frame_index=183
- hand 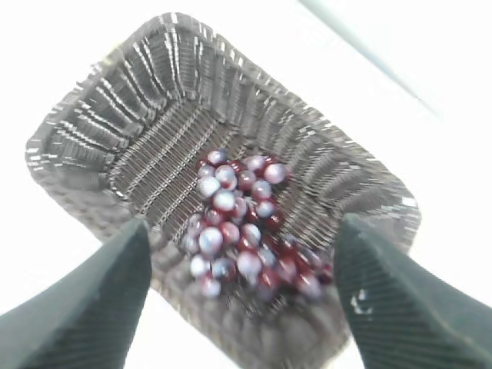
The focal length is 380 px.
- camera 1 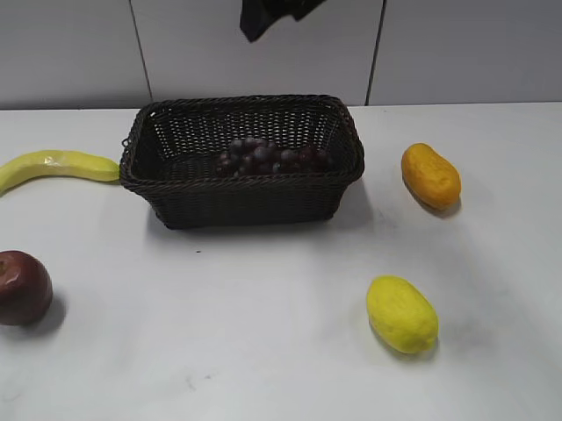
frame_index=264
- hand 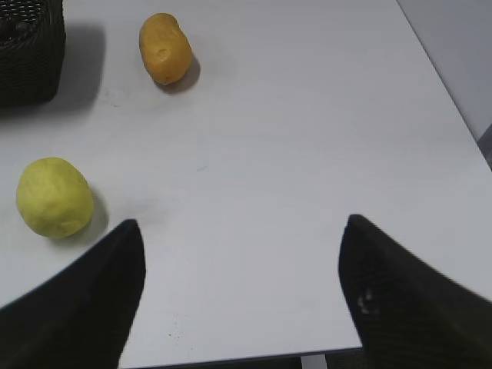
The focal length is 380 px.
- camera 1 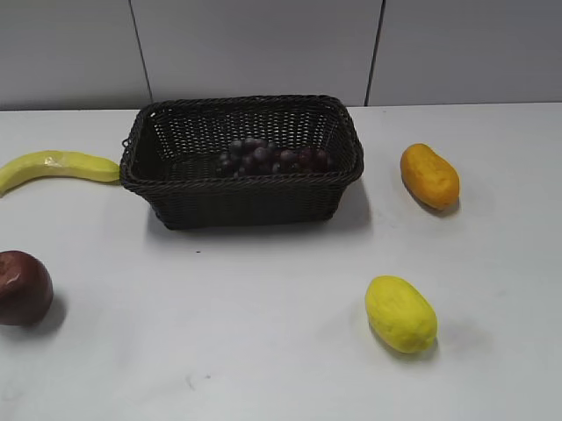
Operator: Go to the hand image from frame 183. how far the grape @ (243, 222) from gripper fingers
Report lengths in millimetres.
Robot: It's 243 mm.
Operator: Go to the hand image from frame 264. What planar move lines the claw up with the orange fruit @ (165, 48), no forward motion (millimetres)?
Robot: 78 mm to the left and 24 mm up in the tool frame.
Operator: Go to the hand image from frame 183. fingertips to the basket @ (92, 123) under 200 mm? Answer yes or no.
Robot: No
